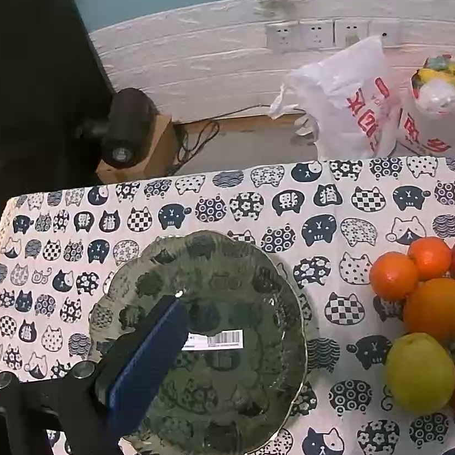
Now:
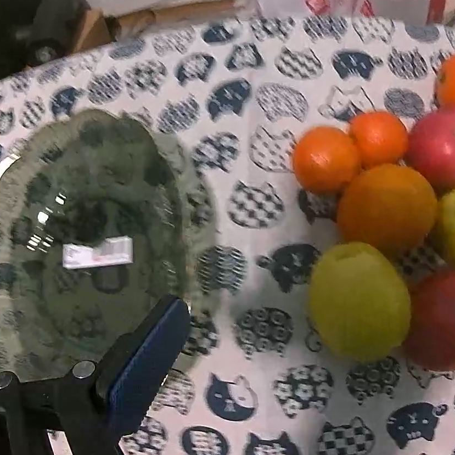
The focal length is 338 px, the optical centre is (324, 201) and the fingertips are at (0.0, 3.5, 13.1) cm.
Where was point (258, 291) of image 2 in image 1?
[347, 368]
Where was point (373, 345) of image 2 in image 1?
[428, 402]
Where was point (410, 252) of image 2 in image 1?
out of view
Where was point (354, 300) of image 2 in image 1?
[417, 369]
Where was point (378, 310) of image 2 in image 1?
[432, 375]
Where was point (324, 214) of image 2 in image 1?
[393, 314]
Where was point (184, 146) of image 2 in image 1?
[286, 264]
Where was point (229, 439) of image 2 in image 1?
out of view
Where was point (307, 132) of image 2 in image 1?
[380, 256]
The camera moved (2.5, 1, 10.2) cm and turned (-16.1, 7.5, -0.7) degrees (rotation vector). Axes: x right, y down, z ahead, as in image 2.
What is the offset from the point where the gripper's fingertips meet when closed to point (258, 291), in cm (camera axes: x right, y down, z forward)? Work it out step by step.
In image 1: (347, 368)
Lens distortion: too large to triangulate
Depth by eye ≈ 21.5 cm
Right of the camera ≈ -4.4 cm
Down from the camera ≈ 6.0 cm
Offset = (right, down, depth) − fingertips = (-4.4, 6.0, 21.5) − (0.0, 3.5, 13.1) = (-4.4, 2.5, 8.4) cm
If I closed now, would that point be between the fingertips? no
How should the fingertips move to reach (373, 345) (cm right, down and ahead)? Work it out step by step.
In image 1: (428, 402)
Lens distortion: too large to triangulate
Depth by eye ≈ 17.6 cm
Right of the camera ≈ 2.8 cm
Down from the camera ≈ 8.1 cm
Offset = (right, down, depth) − fingertips = (2.8, 8.1, 17.6) − (0.0, 3.5, 13.1) = (2.8, 4.6, 4.5) cm
If I closed now, would that point be between the fingertips? no
